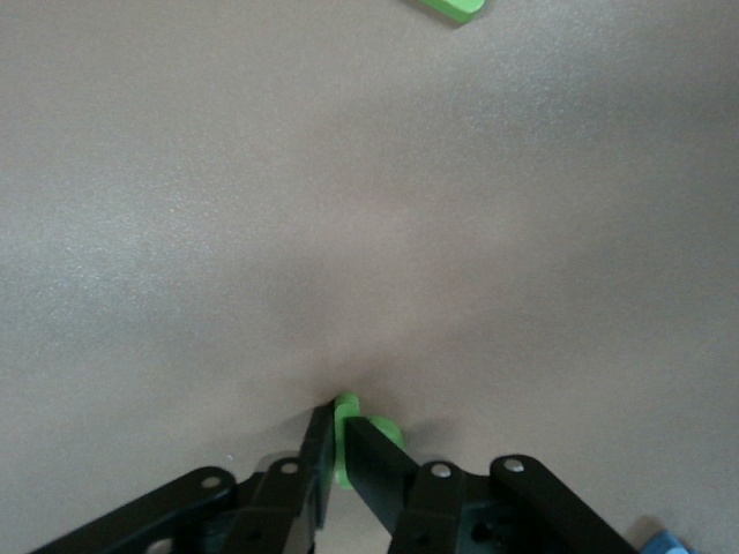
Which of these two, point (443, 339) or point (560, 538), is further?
point (443, 339)

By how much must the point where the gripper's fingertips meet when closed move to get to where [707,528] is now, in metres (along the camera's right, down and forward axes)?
(0.135, 0.030, 0.002)

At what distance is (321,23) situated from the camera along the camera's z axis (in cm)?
13.0

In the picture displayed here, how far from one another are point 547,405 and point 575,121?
94 mm

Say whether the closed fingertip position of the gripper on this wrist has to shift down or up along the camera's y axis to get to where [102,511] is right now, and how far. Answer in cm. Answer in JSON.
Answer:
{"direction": "down", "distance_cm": 2.1}

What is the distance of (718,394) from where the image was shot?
0.156 m

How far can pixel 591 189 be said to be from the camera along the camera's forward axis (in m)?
0.141

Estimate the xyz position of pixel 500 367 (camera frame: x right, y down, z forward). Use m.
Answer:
(0.043, 0.029, 0.152)

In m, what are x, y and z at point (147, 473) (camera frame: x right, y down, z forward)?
(-0.080, 0.068, 0.158)

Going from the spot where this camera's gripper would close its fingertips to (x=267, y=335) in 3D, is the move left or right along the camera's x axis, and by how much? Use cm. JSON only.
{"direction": "left", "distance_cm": 2.5}

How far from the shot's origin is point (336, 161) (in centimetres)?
13.8

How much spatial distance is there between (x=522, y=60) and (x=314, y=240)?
83 millimetres

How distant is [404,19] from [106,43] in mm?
87

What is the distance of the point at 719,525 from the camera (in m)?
0.166

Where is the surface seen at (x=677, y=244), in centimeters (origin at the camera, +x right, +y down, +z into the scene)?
(9.9, -1.2, 14.5)

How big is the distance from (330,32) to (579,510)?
13.9 cm

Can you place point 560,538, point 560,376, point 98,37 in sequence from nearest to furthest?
point 560,538 < point 98,37 < point 560,376

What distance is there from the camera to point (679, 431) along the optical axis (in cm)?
15.8

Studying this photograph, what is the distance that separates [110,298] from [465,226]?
0.117 meters

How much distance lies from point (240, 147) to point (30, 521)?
15.4cm

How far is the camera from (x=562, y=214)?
142 millimetres

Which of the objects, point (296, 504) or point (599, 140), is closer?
point (296, 504)

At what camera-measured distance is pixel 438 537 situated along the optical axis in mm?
87

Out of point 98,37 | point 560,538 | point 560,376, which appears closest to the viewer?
point 560,538

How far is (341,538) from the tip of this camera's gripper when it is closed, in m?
0.033

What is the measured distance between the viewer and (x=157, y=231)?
141 millimetres

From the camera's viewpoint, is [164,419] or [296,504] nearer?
[296,504]
